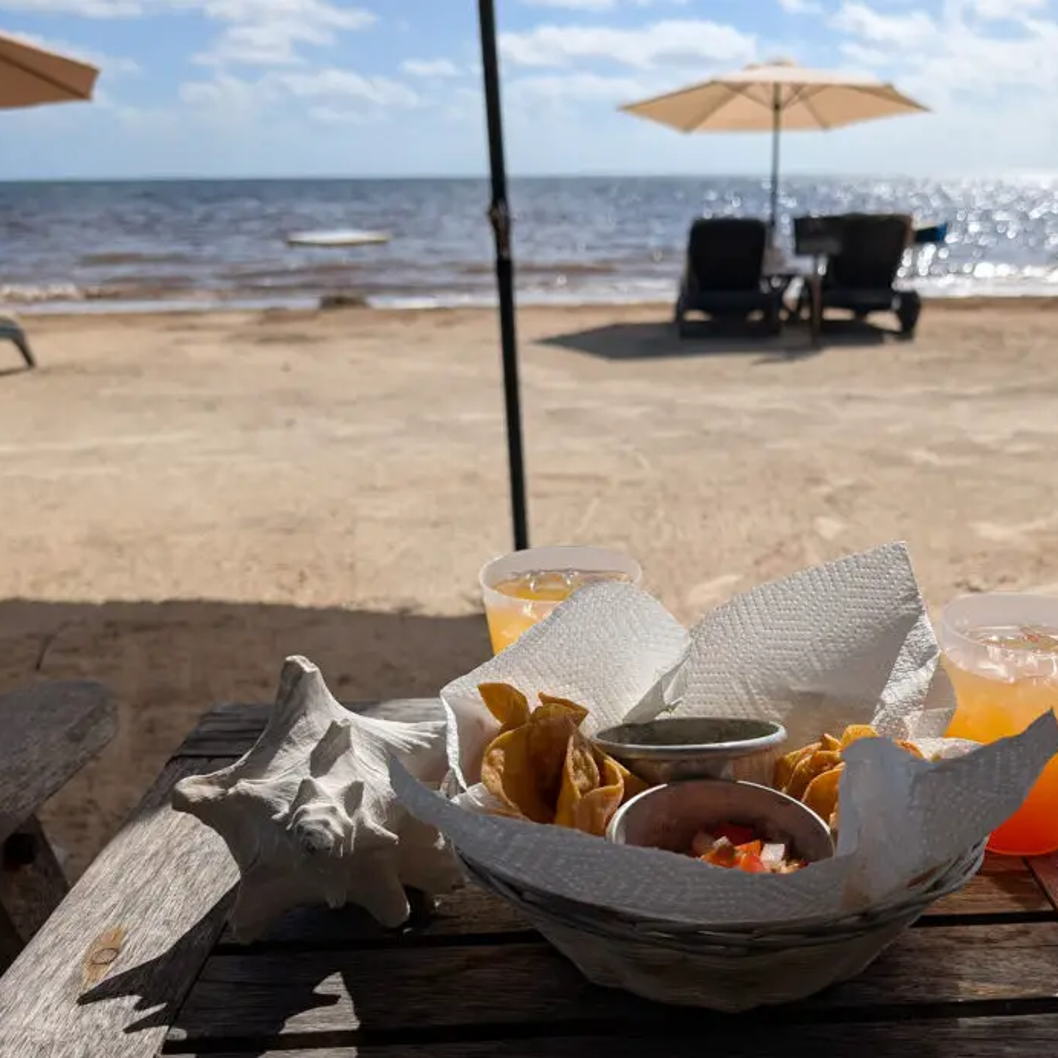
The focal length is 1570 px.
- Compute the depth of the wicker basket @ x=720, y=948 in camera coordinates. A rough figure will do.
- about 58 cm
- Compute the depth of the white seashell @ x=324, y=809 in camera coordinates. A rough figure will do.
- about 65 cm
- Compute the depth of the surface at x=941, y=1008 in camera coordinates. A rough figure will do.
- about 67 cm
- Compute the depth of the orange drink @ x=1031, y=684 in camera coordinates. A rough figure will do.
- about 77 cm
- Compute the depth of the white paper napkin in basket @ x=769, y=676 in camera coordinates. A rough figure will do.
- about 75 cm
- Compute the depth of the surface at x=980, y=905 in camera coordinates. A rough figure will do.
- about 75 cm
